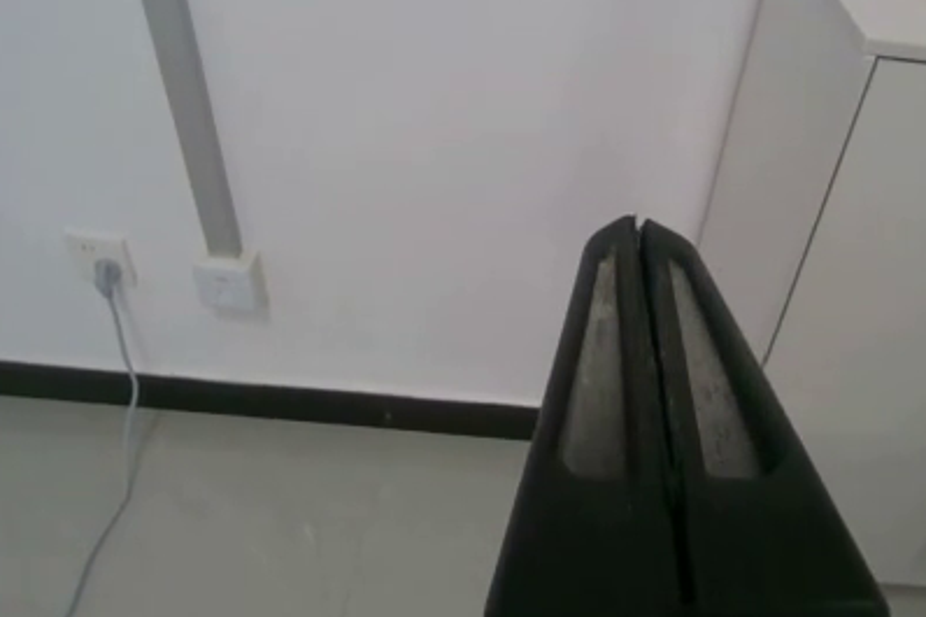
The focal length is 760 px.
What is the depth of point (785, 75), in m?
0.54
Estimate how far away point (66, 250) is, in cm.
79.1
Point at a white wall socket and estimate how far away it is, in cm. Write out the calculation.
Position in the image: (231, 278)
Edges: (197, 288), (262, 280)
Size in the image = √((262 - 197)² + (288 - 280)²) = 65 px
Real size ≈ 7.0 cm
Distance = focal length × real size / size in the image = 760 × 7.0 / 65 = 81.8 cm
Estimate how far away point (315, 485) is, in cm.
89.4
